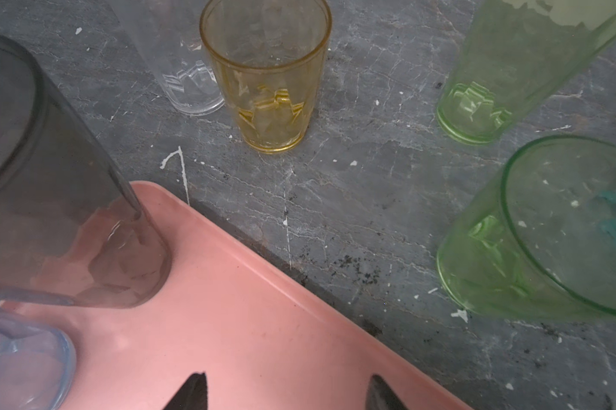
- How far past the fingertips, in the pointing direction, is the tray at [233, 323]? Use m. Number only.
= 0.086
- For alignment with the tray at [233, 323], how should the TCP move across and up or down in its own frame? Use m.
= left by 0.033, down by 0.060
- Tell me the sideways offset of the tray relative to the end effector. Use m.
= left by 0.033
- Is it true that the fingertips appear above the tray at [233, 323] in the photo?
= no
